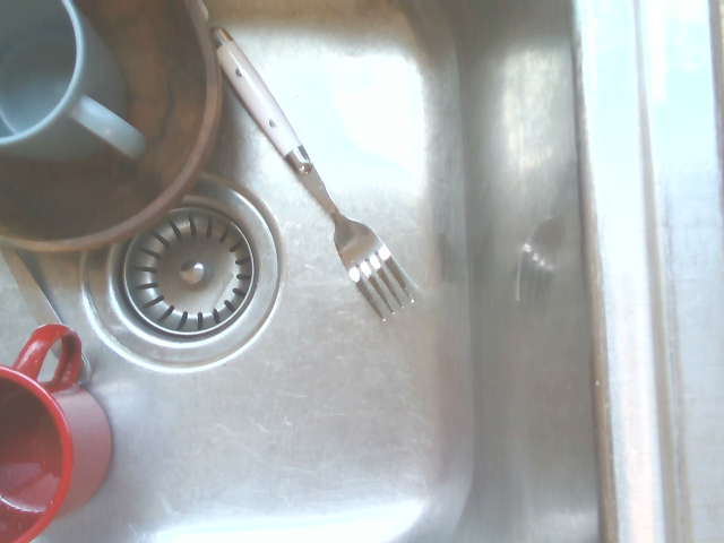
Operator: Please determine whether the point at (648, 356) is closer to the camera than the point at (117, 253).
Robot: yes
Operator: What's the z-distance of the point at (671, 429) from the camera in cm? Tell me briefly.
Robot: Roughly 20 cm.
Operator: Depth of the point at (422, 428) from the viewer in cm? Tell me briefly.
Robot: Maybe 40 cm.
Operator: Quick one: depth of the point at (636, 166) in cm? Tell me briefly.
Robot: I'd estimate 21 cm.
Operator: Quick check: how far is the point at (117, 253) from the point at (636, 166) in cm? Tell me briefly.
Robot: It's about 30 cm.
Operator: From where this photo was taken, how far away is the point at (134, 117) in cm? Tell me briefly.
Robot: Around 40 cm.
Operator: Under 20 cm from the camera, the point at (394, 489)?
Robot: no
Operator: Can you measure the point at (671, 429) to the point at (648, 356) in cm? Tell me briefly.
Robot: Looks like 2 cm.
